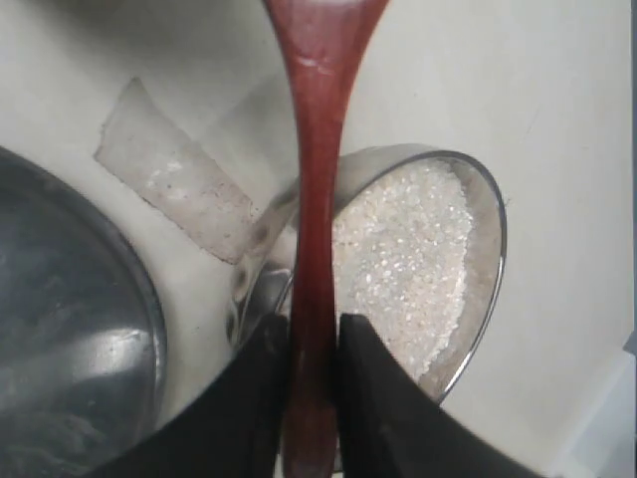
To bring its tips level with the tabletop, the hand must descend 97 mm.
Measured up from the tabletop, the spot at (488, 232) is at 58 mm.
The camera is 175 mm above the tabletop.
